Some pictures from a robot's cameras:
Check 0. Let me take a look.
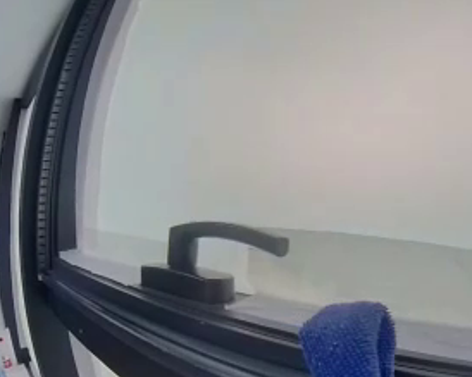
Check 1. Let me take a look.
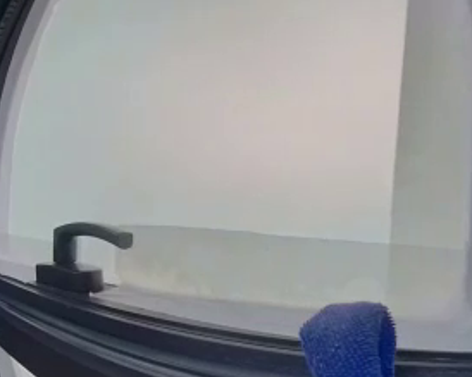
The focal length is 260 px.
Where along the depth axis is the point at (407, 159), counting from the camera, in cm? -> 15.0
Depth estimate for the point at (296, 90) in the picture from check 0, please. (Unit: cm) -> 22.4
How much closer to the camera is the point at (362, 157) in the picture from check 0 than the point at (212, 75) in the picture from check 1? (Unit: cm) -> 7.6
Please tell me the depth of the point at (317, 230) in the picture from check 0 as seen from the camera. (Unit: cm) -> 18.8
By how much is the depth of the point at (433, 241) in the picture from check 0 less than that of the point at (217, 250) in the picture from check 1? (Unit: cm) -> 8.9
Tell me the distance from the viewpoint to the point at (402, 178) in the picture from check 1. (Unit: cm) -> 15.0
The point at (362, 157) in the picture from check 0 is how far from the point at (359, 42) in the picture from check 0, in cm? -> 9.9
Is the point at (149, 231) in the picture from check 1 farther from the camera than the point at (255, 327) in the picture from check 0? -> yep
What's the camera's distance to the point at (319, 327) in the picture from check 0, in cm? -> 7.7
